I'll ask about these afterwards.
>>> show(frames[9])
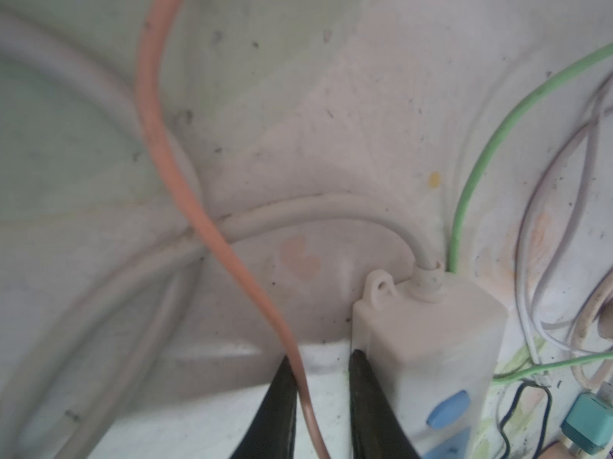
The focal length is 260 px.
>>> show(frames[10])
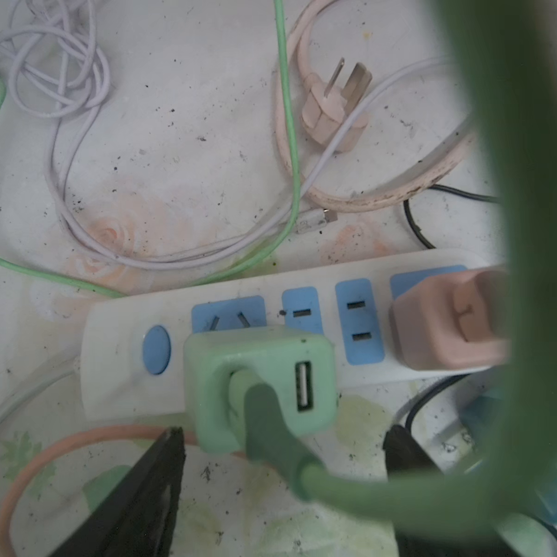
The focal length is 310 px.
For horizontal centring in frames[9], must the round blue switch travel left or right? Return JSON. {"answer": "left"}
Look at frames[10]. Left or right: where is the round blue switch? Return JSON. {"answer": "left"}
